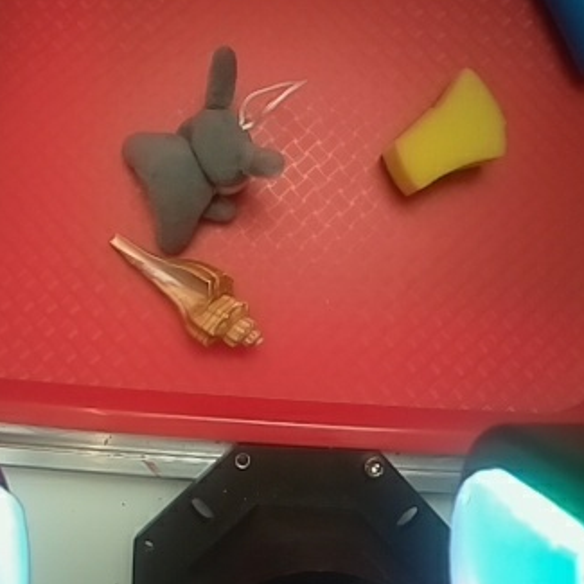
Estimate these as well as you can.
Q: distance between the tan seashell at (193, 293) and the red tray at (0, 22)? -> A straight line from the tan seashell to the red tray would be 17.6 cm long.
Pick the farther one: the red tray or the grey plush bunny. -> Of the red tray and the grey plush bunny, the more distant from the viewpoint is the red tray.
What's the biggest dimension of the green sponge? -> The overall length of the green sponge works out to 6.0 cm.
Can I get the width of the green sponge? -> Edge to edge, the green sponge spans 3.3 cm.
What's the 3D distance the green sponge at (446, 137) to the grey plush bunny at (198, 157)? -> Taking depth into account, the green sponge and the grey plush bunny are 11.3 cm apart.
